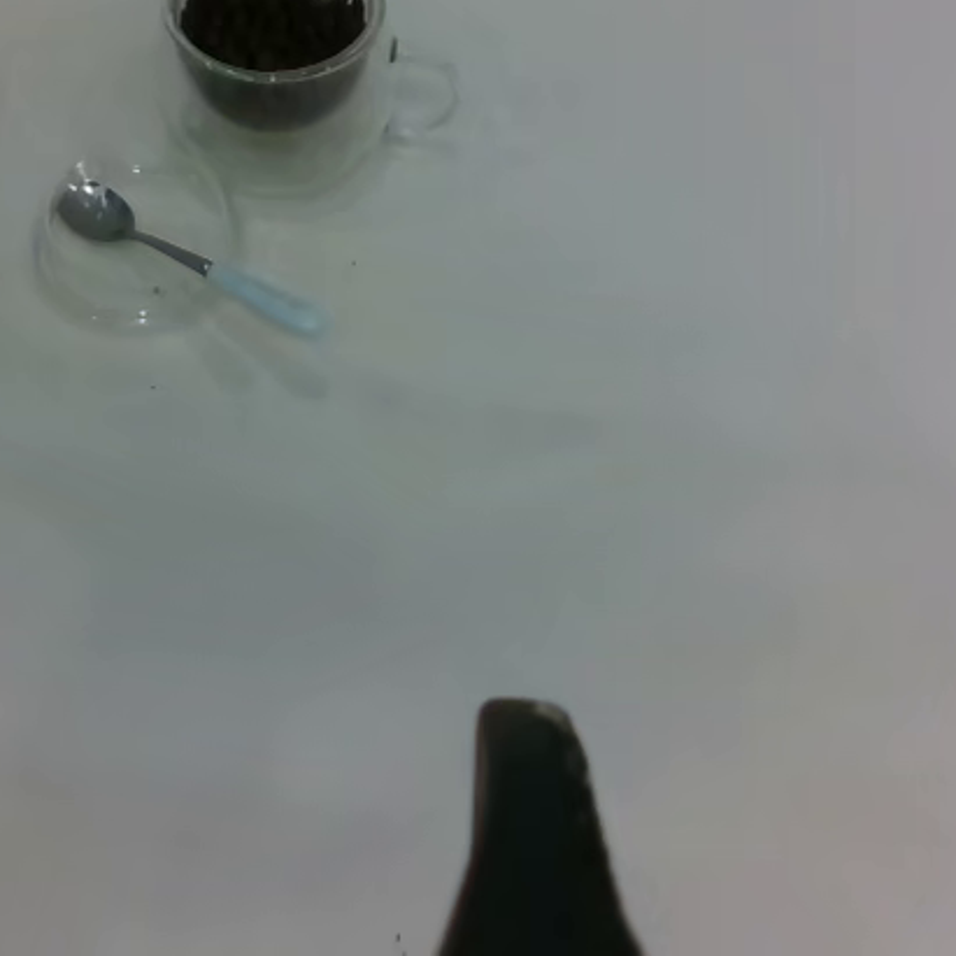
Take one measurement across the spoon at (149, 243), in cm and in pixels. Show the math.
Actual span ≈ 12.5 cm
Edges: (58, 191), (313, 336)
Apparent span = √((313 − 58)² + (336 − 191)²) = 293 px
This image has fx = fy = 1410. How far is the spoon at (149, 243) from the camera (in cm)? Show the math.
Depth = focal length × actual span / apparent span = 1410 × 12.5 / 293 = 60.2 cm
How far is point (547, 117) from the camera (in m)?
0.627
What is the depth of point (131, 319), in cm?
56.6
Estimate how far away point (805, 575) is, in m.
0.510
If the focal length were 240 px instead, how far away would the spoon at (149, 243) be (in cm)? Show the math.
Depth = focal length × actual span / apparent span = 240 × 12.5 / 293 = 10.2 cm
